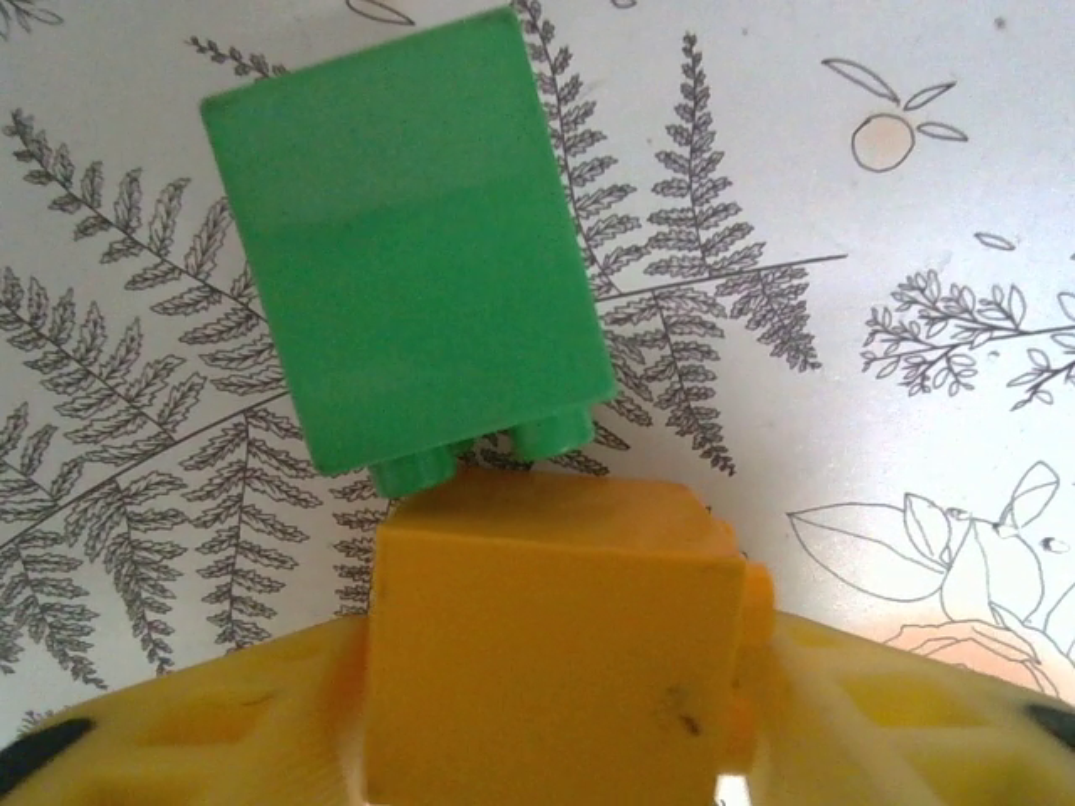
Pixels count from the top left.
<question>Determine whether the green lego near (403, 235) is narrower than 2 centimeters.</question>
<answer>Nope</answer>
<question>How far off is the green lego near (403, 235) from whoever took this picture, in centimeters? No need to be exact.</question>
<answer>6</answer>
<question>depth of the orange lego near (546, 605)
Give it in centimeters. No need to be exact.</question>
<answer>7</answer>
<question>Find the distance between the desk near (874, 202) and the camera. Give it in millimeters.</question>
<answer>92</answer>
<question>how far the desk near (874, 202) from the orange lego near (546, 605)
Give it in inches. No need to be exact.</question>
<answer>3</answer>
